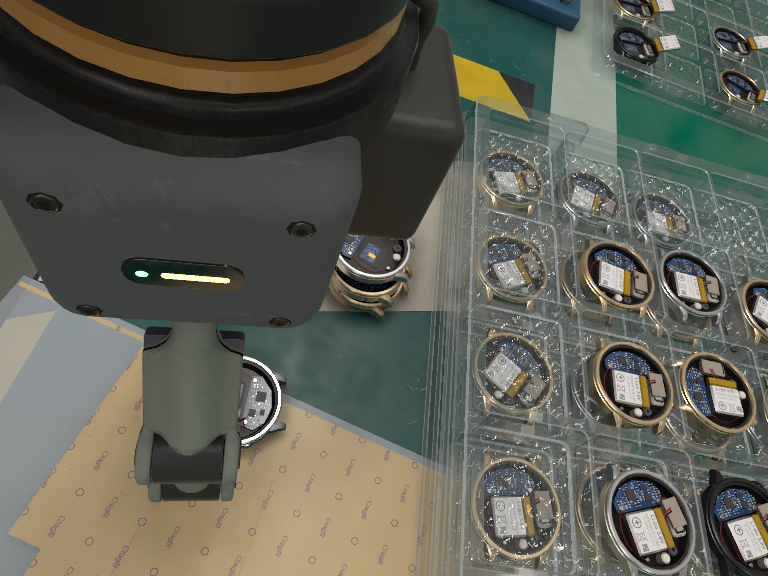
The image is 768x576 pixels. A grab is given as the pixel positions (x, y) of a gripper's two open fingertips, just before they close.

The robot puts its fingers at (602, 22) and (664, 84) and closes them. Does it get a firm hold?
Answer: Yes

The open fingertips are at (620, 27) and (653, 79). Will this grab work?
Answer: Yes

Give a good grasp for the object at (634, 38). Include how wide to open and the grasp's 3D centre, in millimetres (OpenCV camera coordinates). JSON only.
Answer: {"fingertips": [[601, 29], [672, 77]], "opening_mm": 76, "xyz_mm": [226, -210, 505]}

